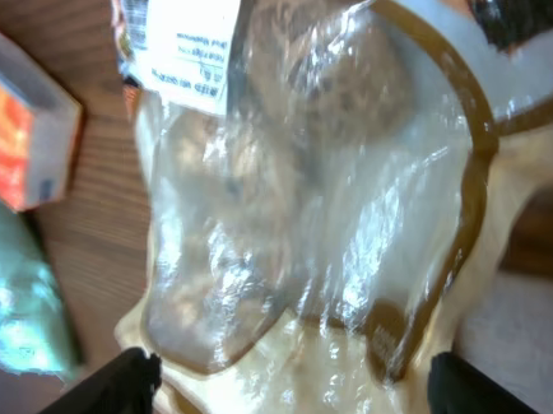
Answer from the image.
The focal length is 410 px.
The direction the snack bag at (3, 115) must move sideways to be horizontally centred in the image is right.
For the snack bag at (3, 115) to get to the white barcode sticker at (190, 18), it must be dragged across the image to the right.
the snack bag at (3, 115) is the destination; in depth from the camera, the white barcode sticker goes farther
